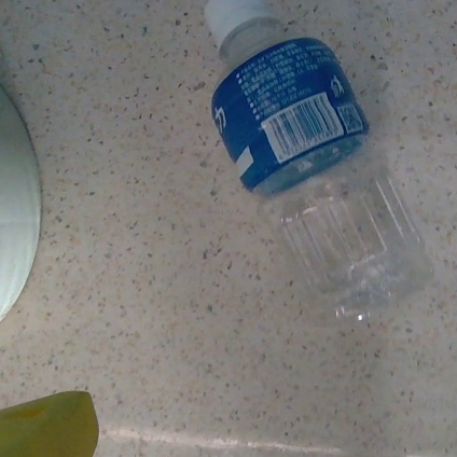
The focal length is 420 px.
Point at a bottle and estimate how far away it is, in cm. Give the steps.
Pixel: (288, 115)
Endpoints: (241, 177), (366, 119)
Apparent span = √((366 − 241)² + (177 − 119)²) = 138 px
Physical span ≈ 6.0 cm
Depth = focal length × physical span / apparent span = 420 × 6.0 / 138 = 18.3 cm
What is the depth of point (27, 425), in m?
0.07
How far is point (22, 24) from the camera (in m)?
0.26
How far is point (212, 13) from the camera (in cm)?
19.3
